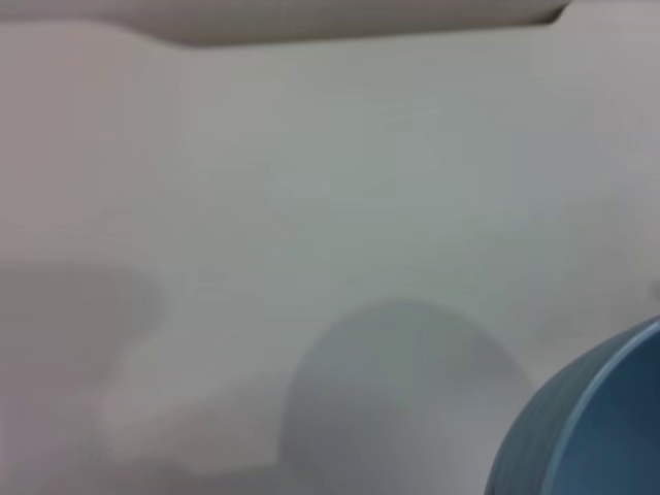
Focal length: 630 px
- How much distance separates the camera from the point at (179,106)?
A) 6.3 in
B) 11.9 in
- B
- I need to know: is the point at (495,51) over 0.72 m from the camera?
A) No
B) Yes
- A
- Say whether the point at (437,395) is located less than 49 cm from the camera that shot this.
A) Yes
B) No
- A
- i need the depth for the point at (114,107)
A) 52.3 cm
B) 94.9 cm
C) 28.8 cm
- C
